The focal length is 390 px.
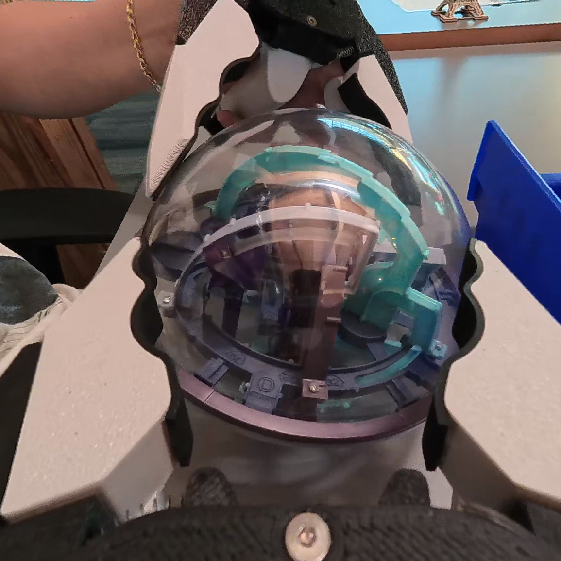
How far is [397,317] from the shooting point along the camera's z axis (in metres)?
0.13

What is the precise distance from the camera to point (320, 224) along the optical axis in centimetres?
12.7

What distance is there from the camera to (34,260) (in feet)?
1.61

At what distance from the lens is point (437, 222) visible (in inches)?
5.36

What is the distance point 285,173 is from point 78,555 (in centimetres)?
11.3

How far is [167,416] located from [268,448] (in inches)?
6.42

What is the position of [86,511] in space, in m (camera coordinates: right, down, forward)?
(-0.027, 0.033, 0.060)

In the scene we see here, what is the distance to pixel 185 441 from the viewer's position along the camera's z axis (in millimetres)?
79

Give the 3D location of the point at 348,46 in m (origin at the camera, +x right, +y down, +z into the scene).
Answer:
(0.040, -0.135, 0.217)

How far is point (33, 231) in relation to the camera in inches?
17.44

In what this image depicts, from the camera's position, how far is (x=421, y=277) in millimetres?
134

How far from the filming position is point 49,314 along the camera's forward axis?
14.21 inches

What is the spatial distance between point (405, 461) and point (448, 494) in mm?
24

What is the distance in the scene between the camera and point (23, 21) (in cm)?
34.0

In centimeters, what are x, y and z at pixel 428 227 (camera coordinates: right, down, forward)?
(5.3, -1.9, 13.4)
